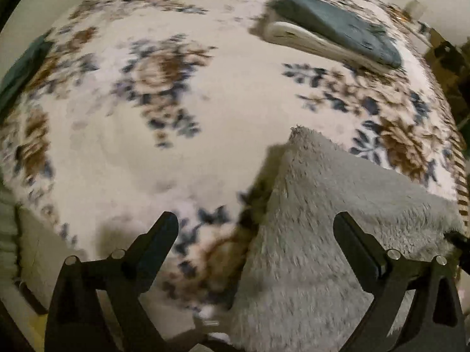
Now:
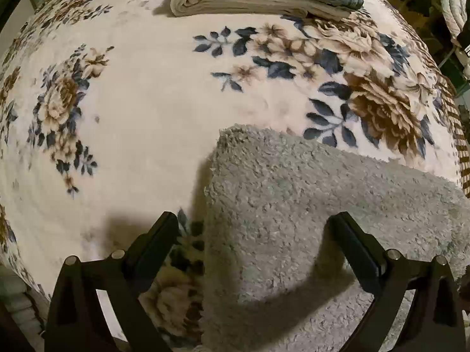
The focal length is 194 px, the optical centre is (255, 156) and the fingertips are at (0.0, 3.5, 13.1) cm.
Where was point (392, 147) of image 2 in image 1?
[404, 173]
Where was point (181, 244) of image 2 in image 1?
[252, 206]
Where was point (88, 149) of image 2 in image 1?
[193, 118]
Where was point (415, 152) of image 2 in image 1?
[421, 182]
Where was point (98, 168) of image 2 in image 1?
[200, 134]
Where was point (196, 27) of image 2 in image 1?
[284, 56]
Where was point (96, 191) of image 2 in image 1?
[192, 151]
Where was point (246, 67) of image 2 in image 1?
[318, 97]
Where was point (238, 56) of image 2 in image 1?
[314, 87]
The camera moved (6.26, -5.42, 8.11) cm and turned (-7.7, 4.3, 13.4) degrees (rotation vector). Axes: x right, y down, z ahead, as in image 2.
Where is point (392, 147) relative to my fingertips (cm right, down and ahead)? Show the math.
In image 1: (404, 173)
Lens distortion: too large to triangulate
Estimated depth: about 20.7 cm
Right of the camera: about 17.7 cm
Down from the camera: about -1.2 cm
Offset = (right, down, depth) - fingertips = (17.7, -1.2, 20.7) - (0.0, 3.5, 13.1) = (17.7, -4.7, 7.6) cm
Is that point where the fingertips would close? no
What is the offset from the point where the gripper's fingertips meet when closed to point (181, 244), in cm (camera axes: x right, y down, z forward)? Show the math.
In image 1: (252, 206)
Lens distortion: too large to triangulate
Estimated depth: about 16.7 cm
Right of the camera: about -7.3 cm
Down from the camera: about 8.6 cm
Offset = (right, down, depth) - fingertips = (-7.3, 8.6, 16.7) - (0.0, 3.5, 13.1) = (-7.3, 5.1, 3.6) cm
Is that point where the fingertips would close? no
